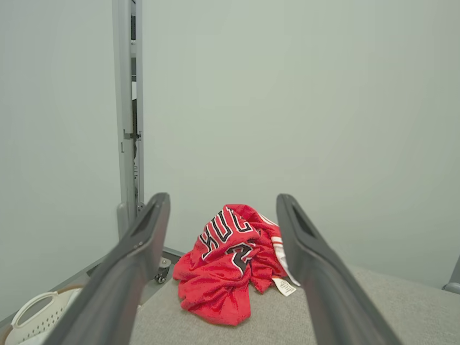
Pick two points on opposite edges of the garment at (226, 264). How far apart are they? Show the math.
Actual size ~ 13.3 cm
Endpoints: (195, 240), (262, 292)
Size in the image = sqrt((262 - 195)**2 + (292 - 240)**2) = 85 px
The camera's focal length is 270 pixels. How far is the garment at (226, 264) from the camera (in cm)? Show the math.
Distance from the camera = focal length * actual size / size in the image = 270 * 13.3 / 85 = 42.2 cm
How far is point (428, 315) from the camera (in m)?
0.36
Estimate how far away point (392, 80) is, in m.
0.60
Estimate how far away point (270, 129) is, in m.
0.74
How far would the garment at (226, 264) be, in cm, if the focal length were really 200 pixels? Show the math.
Distance from the camera = focal length * actual size / size in the image = 200 * 13.3 / 85 = 31.3 cm
